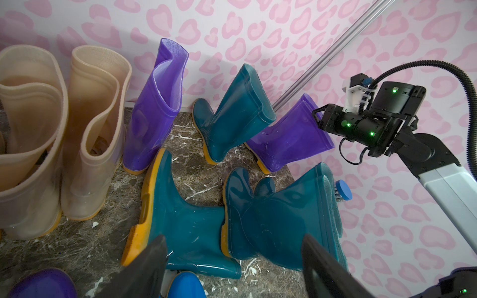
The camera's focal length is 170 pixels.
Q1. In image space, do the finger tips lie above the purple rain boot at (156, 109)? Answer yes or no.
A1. No.

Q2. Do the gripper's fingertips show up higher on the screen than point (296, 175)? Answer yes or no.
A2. No.

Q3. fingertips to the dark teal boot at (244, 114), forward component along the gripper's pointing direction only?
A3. Approximately 33.9 cm.

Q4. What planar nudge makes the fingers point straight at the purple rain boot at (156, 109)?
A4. Left: 10.6 cm / up: 2.9 cm.

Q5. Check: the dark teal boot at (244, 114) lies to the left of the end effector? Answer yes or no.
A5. No.

